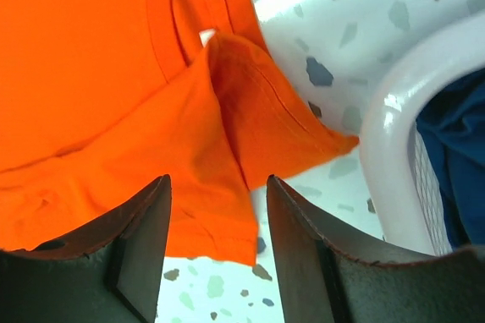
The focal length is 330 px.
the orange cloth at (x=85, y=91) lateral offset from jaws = 10.1 cm to the left
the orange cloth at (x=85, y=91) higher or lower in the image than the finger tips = higher
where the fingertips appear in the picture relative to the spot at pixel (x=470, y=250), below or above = above
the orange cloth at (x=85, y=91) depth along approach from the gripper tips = 10.7 cm
